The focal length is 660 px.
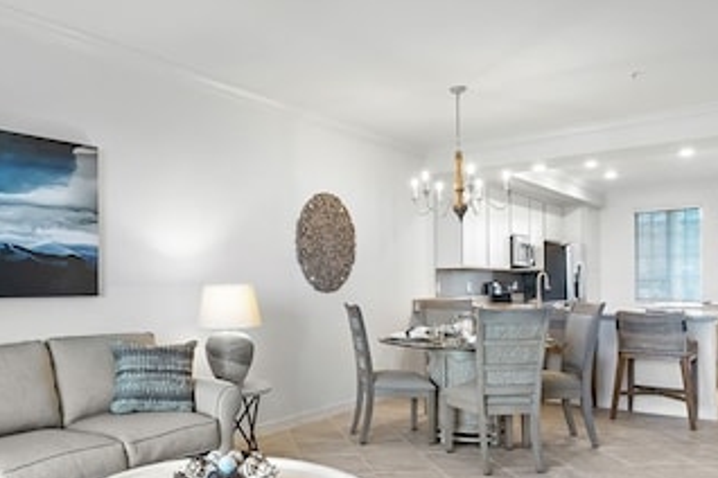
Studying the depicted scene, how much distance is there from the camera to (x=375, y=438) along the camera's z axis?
485 centimetres

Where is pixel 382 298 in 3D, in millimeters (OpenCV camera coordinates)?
(197, 595, 6511)

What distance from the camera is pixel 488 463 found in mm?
4059

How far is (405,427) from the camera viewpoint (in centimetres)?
527

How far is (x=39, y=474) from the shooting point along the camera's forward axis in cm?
233

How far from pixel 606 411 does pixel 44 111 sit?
5146 mm

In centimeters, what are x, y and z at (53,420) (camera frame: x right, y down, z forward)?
(-149, 88, 297)

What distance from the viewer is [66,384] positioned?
3.09m

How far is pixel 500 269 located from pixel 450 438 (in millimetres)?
3421

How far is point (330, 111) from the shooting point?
18.4ft

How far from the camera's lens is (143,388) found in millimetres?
3220

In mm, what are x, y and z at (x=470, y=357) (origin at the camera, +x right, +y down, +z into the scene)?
(740, 830, 4701)

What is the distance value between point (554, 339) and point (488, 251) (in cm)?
222

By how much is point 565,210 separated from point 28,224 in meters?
8.29

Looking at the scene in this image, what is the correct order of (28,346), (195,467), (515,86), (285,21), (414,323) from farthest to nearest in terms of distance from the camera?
(414,323)
(515,86)
(285,21)
(28,346)
(195,467)

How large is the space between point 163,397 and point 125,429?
39 cm

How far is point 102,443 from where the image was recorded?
2650 millimetres

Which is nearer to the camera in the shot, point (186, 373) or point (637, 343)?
point (186, 373)

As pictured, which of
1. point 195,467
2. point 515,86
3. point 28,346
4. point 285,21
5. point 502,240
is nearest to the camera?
point 195,467

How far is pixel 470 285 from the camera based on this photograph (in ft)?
24.4

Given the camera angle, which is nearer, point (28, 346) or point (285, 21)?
point (28, 346)

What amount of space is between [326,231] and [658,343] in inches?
108

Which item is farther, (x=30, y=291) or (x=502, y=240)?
(x=502, y=240)
